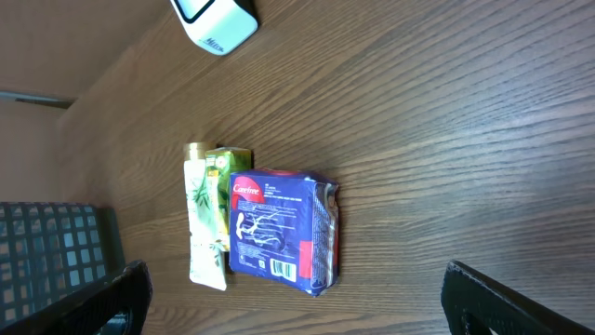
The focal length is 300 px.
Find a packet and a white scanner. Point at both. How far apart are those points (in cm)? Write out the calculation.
Packet: at (284, 217), depth: about 31.1 cm
White scanner: at (219, 23), depth: about 39.2 cm
Gap in the image plane: about 25.4 cm
Depth gap = 39.2 - 31.1 = 8.1 cm
Straight-line distance = sqrt(gap in the image plane^2 + depth gap^2) = sqrt(25.4^2 + 8.1^2) = 26.7 cm
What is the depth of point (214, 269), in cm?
43.9
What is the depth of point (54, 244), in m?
0.557
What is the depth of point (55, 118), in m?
0.944
